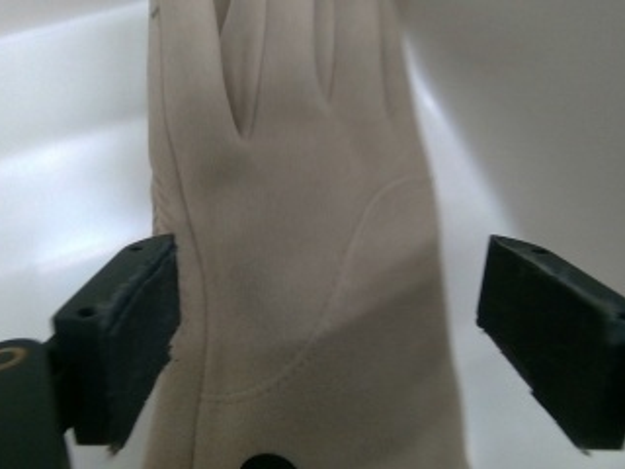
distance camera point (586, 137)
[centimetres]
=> 13.7
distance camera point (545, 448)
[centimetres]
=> 14.6
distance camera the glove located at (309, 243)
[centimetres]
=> 14.7
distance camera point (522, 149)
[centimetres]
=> 15.7
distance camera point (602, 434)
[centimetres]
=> 7.1
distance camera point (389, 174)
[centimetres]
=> 16.4
